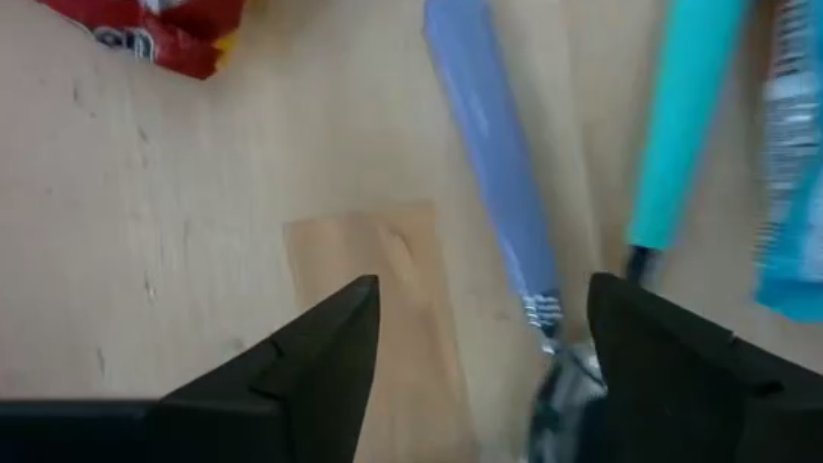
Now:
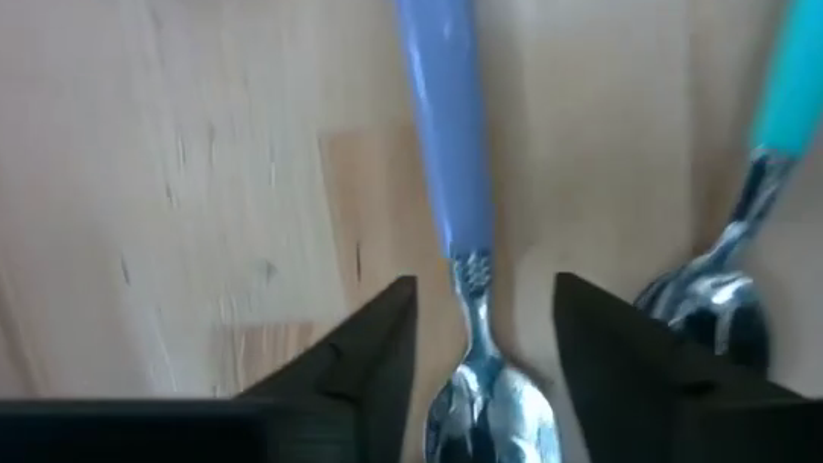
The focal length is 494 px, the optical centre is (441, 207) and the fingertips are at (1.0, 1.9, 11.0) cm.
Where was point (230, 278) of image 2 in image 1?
[201, 356]
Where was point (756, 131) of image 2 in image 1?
[637, 219]
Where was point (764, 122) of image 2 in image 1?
[640, 215]
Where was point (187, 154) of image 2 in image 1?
[165, 248]
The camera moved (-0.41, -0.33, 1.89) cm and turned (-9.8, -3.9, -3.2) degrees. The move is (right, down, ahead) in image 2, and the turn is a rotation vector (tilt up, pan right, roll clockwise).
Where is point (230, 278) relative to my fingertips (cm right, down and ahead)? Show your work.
Same point in image 1: (201, 356)
Lens distortion: small, but the shift is too small to rely on once the turn is undone
Estimated depth ≈ 12.8 cm
Right of the camera = (x − centre x) × depth ÷ focal length = (230 − 441) × 12.8 ÷ 494 = -5.5 cm
Down from the camera = (y − centre y) × depth ÷ focal length = (278 − 207) × 12.8 ÷ 494 = 1.8 cm
Offset = (right, down, depth) − fingertips = (-5.5, 1.8, 12.8) − (1.0, 1.9, 11.0) = (-6.5, -0.1, 1.8) cm
Between the fingers? no
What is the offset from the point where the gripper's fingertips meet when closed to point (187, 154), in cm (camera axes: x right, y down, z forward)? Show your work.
Same point in image 1: (165, 248)
Lens distortion: small
Without the rotation = (165, 248) rotated by (9.8, 3.9, 3.2) degrees = (207, 149)
Disparity in x = 207 − 187 = 20 px
Pixels from centre = 207 − 441 = -234 px
Depth = (focal length × move right − pixels from centre × move ahead) ÷ disparity = (494 × (-0.41) − (-234) × 1.89) ÷ 20 = (-202.54 − (-442.26)) ÷ 20 = 239.72 ÷ 20 = 12.0 cm
Right of the camera = (x − centre x) × depth ÷ focal length = (187 − 441) × 12.0 ÷ 494 = -6.2 cm
Down from the camera = (y − centre y) × depth ÷ focal length = (154 − 207) × 12.0 ÷ 494 = -1.3 cm
Offset = (right, down, depth) − fingertips = (-6.2, -1.3, 12.0) − (1.0, 1.9, 11.0) = (-7.2, -3.2, 1.0) cm
Between the fingers? no
